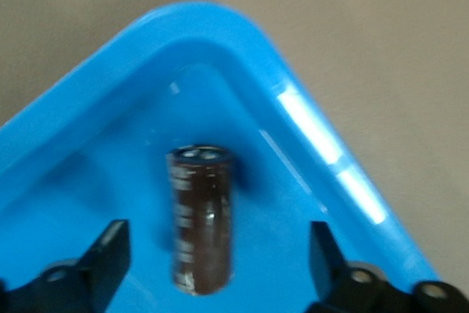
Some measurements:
How far is it from the fingertips to the capacitor?

About 3.0 centimetres

